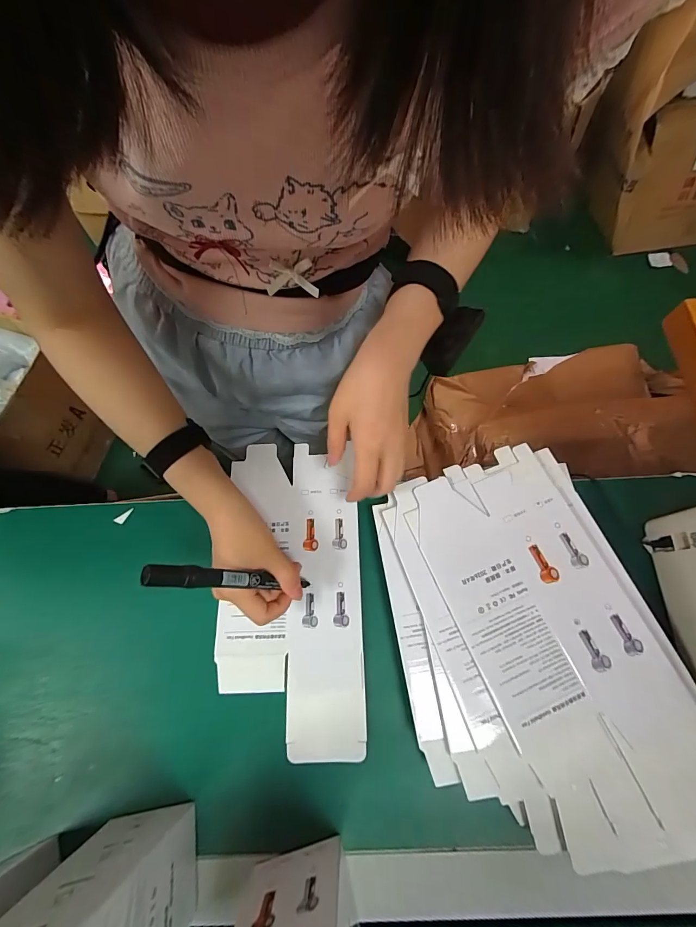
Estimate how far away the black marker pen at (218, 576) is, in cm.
29.7
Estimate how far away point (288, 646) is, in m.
0.366
